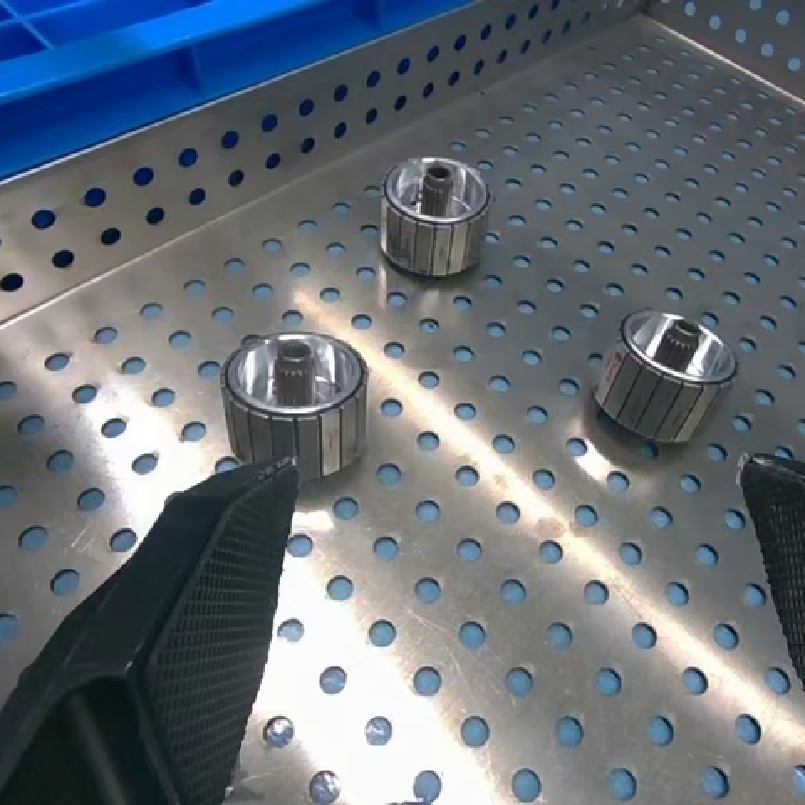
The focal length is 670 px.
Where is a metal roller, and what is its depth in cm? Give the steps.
Position in the image: (666, 369)
Edge pixels: (640, 433), (690, 321)
Apparent span = √((690 − 640)² + (433 − 321)²) = 123 px
True span ≈ 3.7 cm
Depth = focal length × true span ÷ apparent span = 670 × 3.7 ÷ 123 = 20.2 cm
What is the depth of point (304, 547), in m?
0.180
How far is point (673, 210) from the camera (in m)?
0.281
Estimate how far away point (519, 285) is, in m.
0.245
